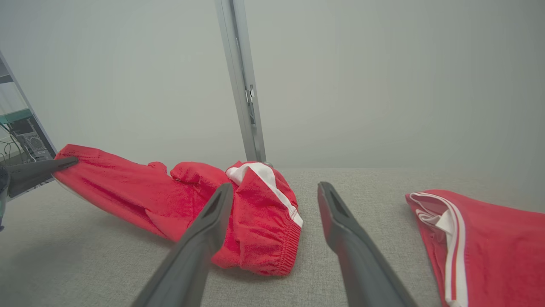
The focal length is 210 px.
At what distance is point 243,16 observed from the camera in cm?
57.1

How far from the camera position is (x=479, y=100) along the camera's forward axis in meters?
0.51

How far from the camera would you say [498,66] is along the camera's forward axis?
1.525 feet

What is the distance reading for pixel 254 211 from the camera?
22.1 cm

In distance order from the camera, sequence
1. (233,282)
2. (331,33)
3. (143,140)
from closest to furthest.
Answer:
(233,282)
(331,33)
(143,140)

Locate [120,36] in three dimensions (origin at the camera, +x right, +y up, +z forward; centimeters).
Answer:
(-48.1, 36.9, 65.3)

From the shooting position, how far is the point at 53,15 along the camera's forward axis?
664 mm

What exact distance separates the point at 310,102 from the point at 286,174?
305 millimetres

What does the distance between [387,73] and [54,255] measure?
735mm

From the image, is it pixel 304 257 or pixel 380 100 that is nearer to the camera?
pixel 304 257

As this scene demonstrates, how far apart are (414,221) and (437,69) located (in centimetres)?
45.5

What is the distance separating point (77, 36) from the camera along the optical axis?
2.230 ft

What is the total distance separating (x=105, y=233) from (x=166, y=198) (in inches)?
4.37

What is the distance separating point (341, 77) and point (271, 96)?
20.8cm

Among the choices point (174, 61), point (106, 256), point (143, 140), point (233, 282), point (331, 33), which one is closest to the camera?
point (233, 282)

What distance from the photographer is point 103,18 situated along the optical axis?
0.64m

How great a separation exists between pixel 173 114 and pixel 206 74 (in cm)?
19.4

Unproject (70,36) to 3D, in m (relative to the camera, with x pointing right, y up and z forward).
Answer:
(-0.686, 0.399, 0.683)

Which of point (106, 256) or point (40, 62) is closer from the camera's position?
point (106, 256)

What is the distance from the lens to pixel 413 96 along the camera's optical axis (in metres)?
0.55

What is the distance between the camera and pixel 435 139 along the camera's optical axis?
574mm

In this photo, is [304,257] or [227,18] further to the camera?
[227,18]

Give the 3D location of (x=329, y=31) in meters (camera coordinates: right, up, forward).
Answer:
(0.149, 0.311, 0.535)
